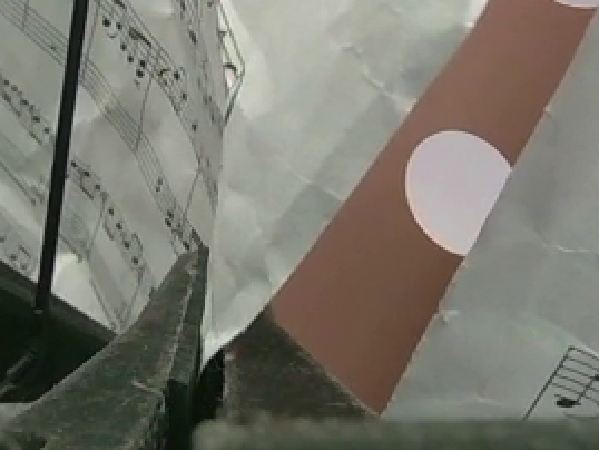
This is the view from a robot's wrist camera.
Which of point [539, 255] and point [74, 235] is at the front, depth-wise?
Point [539, 255]
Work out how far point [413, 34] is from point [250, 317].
39 mm
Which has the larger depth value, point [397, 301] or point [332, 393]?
Point [397, 301]
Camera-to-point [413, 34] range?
89 mm
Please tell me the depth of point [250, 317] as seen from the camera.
106 mm
